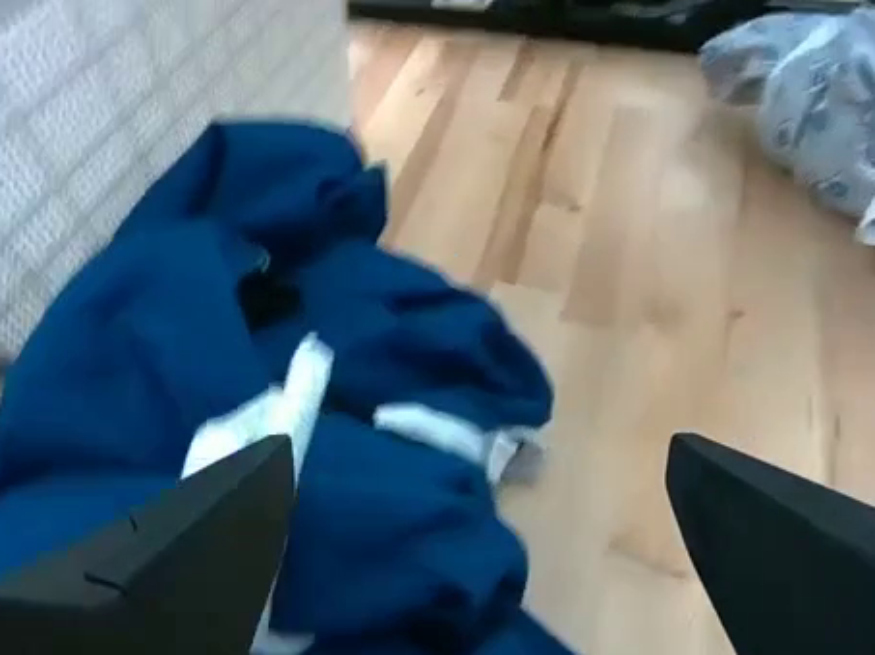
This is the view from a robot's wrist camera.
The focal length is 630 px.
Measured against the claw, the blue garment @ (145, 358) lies left.
